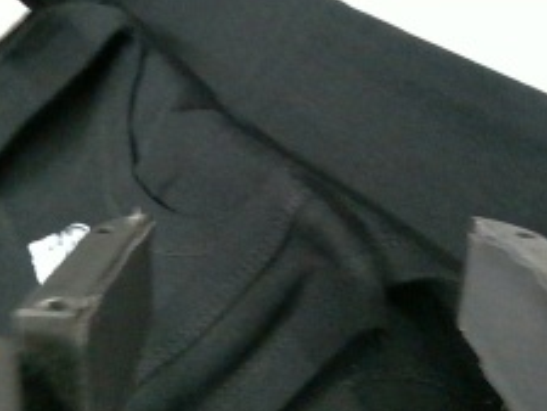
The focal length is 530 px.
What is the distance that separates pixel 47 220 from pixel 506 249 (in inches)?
6.88

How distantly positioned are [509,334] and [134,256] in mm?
62

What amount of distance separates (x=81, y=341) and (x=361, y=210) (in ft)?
0.365

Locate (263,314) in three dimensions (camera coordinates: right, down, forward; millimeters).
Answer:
(-3, 30, 146)

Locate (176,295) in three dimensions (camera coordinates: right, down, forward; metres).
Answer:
(-0.030, 0.027, 0.159)

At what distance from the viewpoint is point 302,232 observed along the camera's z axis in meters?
0.155

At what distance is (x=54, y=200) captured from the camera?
20.8cm

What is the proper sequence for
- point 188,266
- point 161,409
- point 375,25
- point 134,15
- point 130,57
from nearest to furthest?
point 161,409 → point 188,266 → point 375,25 → point 130,57 → point 134,15

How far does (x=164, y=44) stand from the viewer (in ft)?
0.788

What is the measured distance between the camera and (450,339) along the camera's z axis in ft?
0.419

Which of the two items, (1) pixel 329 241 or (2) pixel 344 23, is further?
(2) pixel 344 23

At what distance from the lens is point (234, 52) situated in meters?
0.221

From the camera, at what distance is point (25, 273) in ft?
0.681

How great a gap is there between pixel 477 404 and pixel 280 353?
0.160 feet

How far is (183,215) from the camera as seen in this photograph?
0.178 meters

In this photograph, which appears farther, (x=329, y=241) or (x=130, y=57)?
(x=130, y=57)

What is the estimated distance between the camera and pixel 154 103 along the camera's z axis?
206 mm

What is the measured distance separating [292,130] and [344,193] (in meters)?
0.035

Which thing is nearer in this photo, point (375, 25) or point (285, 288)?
point (285, 288)

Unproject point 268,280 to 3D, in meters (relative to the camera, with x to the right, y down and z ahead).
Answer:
(-0.002, 0.021, 0.151)

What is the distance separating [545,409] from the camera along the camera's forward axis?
0.248 feet

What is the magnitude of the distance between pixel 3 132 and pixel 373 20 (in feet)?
0.520

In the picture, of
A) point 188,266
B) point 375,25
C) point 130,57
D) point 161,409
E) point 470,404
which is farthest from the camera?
point 130,57
